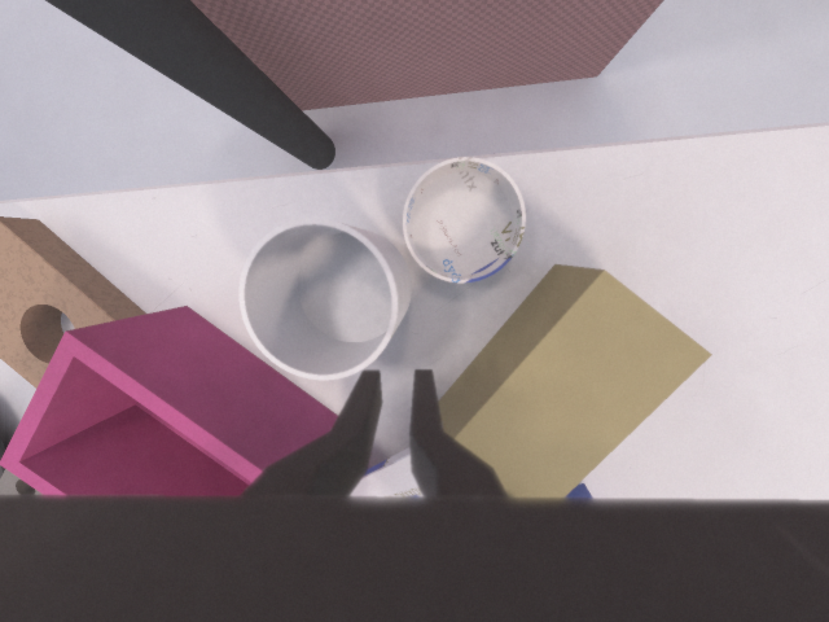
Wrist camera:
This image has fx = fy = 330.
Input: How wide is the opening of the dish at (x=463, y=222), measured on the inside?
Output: 4.9 cm
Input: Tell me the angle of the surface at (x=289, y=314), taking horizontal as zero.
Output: 90°
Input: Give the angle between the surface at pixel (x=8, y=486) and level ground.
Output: 0°
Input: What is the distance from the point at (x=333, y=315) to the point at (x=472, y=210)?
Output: 8.6 cm
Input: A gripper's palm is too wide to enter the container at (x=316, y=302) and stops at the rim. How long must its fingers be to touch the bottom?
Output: 4.5 cm
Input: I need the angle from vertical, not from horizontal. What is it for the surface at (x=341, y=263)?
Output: 90°
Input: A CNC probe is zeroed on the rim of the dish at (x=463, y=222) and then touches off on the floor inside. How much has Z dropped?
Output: 1.8 cm
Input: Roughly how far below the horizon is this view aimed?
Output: 78°
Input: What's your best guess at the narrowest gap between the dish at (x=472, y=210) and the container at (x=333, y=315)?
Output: 0.6 cm
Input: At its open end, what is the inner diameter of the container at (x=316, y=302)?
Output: 5.6 cm
